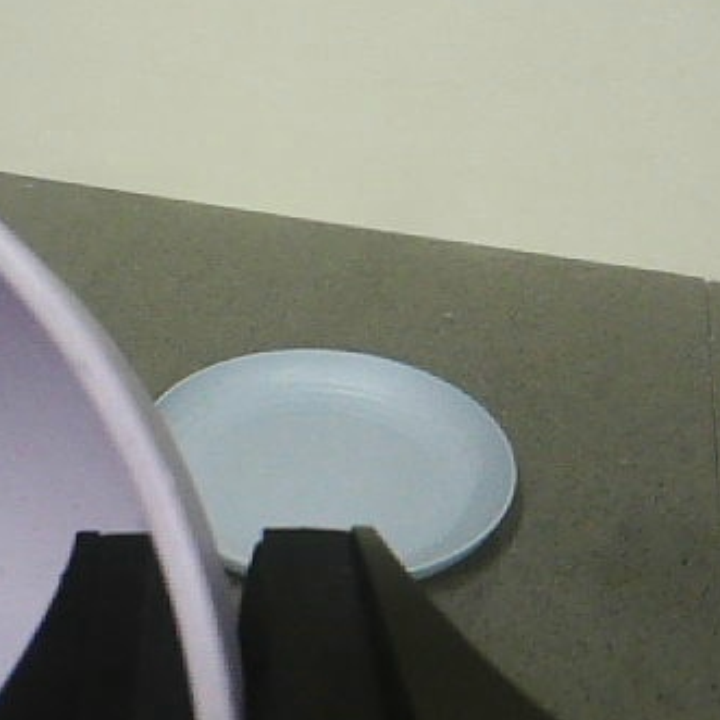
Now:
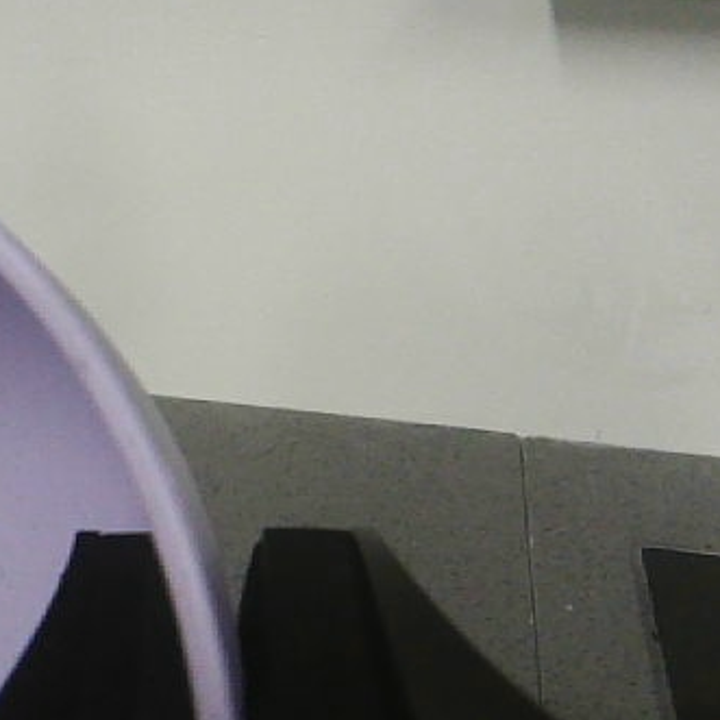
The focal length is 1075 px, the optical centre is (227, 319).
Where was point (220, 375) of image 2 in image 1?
[469, 223]
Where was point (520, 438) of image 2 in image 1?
[709, 280]
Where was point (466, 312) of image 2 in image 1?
[674, 175]
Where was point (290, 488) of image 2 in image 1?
[525, 297]
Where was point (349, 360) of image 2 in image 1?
[574, 213]
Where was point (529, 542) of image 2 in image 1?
[712, 339]
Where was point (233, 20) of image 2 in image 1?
out of view
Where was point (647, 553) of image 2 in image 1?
out of view
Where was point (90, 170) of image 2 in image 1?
[388, 57]
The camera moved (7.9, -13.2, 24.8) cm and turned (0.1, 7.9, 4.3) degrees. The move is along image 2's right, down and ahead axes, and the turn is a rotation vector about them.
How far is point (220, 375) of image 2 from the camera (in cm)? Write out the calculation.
In image 1: (469, 223)
Lens distortion: small
Without the rotation = (469, 223) rotated by (-0.1, -7.9, -4.3) degrees = (310, 215)
Shift in y = 215 - 375 = -160 px
Pixels from centre = 215 - 319 = -104 px
Depth = (focal length · move down - pixels from centre · move ahead) / shift = (1075 · (-13.2) - (-104) · 24.8) / (-160) = (-14190 - (-2579.2)) / (-160) = -11610.8 / (-160) = 72.6 cm
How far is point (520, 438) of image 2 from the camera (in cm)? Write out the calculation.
In image 1: (709, 280)
Lens distortion: small
Without the rotation = (709, 280) rotated by (-0.1, -7.9, -4.3) degrees = (537, 255)
Shift in y = 255 - 438 = -183 px
Pixels from centre = 255 - 319 = -64 px
Depth = (focal length · move down - pixels from centre · move ahead) / shift = (1075 · (-13.2) - (-64) · 24.8) / (-183) = (-14190 - (-1587.2)) / (-183) = -12602.8 / (-183) = 68.9 cm
